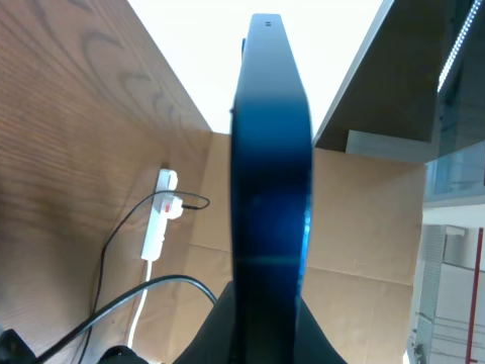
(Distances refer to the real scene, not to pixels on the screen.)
The spot at pixel (96, 220) and the spot at pixel (122, 227) sit about 9.6 centimeters from each other.
The spot at pixel (356, 269) and the spot at pixel (178, 126) sit about 73.0 centimeters from each other.
The spot at pixel (406, 218) and the spot at pixel (92, 151) sit about 97.2 centimeters from each other.
The camera's distance to the spot at pixel (96, 220) comes out to 52.6 centimeters.
As far as I can tell, the spot at pixel (122, 227) is 61.8 centimeters from the camera.
When the spot at pixel (225, 138) and the spot at pixel (92, 151) are compared by camera distance, the farther is the spot at pixel (225, 138).
